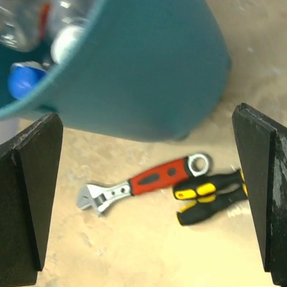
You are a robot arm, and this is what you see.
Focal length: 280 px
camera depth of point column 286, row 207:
8.6 cm
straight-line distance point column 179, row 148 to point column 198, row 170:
4.3 cm
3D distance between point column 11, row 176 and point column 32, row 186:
1.2 cm
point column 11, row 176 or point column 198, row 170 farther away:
Point column 198, row 170
